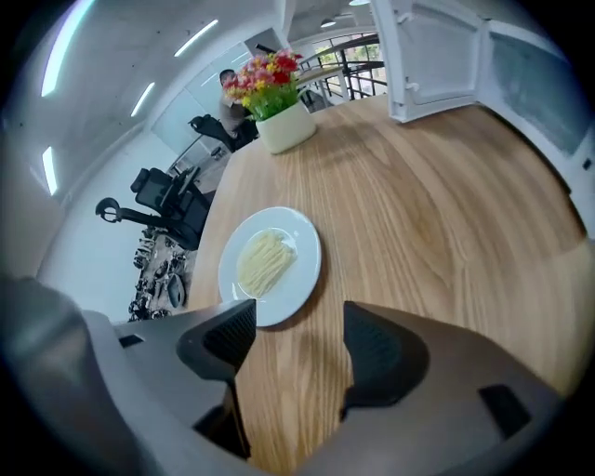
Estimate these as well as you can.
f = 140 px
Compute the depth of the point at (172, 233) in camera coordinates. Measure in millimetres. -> 986
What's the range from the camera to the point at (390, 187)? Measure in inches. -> 6.1
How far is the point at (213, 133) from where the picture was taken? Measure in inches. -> 58.2
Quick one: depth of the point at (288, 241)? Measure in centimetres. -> 17.5
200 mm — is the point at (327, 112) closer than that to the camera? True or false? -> false
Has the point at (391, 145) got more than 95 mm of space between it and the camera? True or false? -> true
